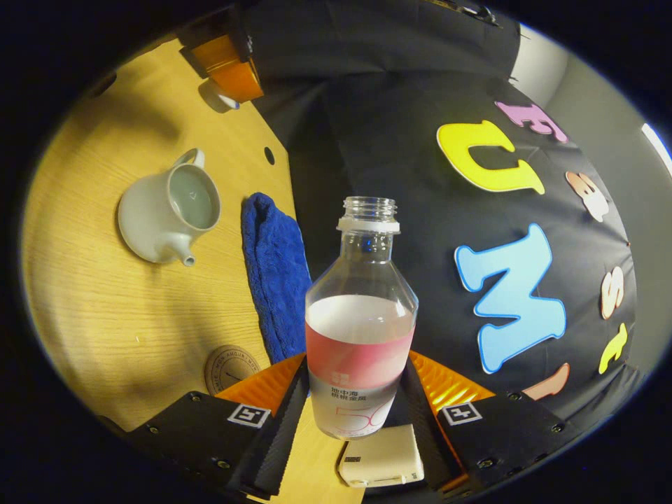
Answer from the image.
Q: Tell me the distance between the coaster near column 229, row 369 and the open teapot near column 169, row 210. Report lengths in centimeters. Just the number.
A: 16.4
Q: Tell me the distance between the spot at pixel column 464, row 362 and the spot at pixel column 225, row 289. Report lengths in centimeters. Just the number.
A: 51.1
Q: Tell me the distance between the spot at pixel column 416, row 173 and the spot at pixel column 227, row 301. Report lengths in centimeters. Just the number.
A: 53.2
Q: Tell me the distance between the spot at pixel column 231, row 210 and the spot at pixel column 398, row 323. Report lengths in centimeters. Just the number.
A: 30.4
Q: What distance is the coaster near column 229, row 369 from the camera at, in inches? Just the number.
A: 6.5
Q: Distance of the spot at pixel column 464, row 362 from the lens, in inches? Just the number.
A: 15.5
